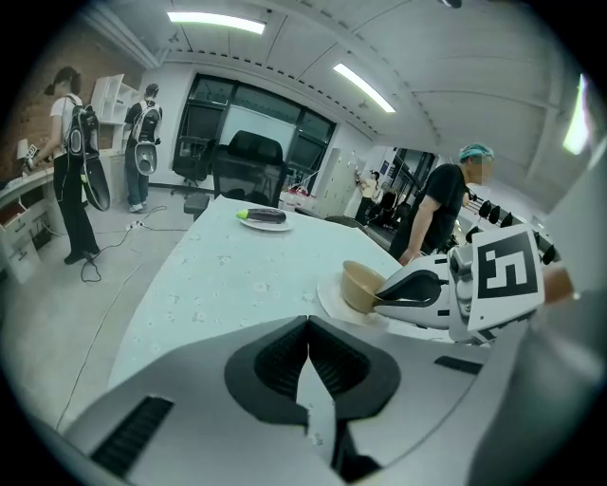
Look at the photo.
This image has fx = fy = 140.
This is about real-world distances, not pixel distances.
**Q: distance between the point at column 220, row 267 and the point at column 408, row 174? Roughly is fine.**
In the real scene, the point at column 220, row 267 and the point at column 408, row 174 are separated by 7.0 metres, point to point.

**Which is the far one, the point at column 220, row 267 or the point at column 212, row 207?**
Checking the point at column 220, row 267 against the point at column 212, row 207, the farther from the camera turns out to be the point at column 212, row 207.

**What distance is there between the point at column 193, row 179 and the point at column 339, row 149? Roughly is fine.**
distance from the point at column 193, row 179 to the point at column 339, row 149 is roughly 3.2 metres

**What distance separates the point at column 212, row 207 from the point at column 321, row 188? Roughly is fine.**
Measured in 3D, the distance from the point at column 212, row 207 to the point at column 321, row 188 is 3.6 metres.

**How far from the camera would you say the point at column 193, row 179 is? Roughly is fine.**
The scene depth at the point at column 193, row 179 is 2.2 metres.

